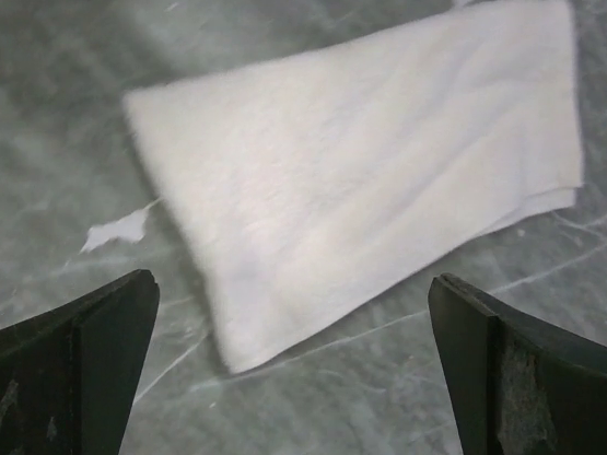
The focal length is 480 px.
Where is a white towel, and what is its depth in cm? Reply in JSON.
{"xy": [354, 153], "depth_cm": 28.6}
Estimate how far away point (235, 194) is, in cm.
25.8
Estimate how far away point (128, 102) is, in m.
0.25
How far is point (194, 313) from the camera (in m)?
0.27
